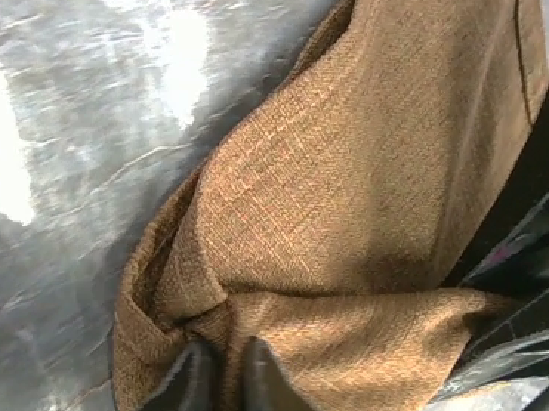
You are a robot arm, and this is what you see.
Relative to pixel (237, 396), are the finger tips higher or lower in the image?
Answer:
higher
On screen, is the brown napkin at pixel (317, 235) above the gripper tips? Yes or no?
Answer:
yes
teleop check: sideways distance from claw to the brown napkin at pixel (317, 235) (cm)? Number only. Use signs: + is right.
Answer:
2.6
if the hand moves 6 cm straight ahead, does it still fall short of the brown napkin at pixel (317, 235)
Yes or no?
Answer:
no
